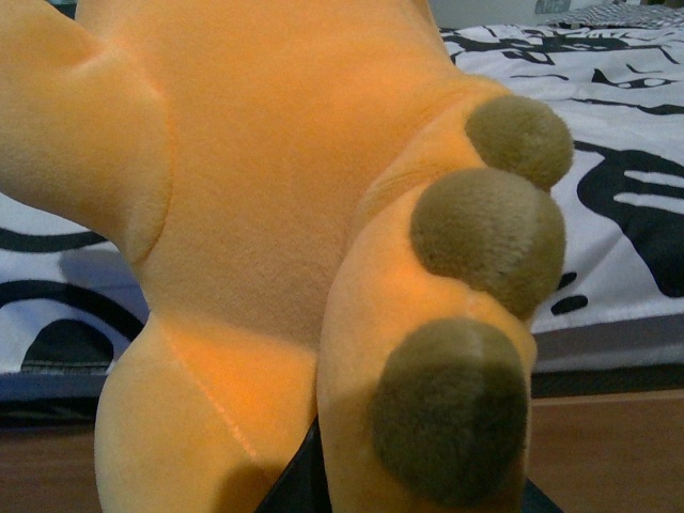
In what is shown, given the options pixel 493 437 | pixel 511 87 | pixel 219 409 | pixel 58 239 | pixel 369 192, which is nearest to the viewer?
pixel 493 437

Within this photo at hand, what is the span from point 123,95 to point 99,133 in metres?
0.011

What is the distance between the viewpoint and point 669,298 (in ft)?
0.624

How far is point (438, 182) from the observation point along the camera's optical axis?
0.061 metres

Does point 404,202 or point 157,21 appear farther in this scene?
point 157,21

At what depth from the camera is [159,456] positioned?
0.096m

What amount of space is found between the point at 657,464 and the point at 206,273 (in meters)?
0.287

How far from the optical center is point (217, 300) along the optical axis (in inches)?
3.84

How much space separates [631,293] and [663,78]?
400 mm

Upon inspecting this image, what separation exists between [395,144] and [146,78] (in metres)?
0.064

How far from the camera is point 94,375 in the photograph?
0.174 meters

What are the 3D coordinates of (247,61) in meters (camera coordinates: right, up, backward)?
(-0.021, 0.044, -0.093)

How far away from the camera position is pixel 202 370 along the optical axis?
0.326ft

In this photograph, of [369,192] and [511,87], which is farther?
[511,87]

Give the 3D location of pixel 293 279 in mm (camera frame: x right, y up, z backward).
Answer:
(-10, -4, -89)

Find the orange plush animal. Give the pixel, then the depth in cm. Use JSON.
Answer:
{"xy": [246, 193], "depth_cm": 9.1}

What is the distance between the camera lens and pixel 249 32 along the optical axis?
9.4cm

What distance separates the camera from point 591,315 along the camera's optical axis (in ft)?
0.623
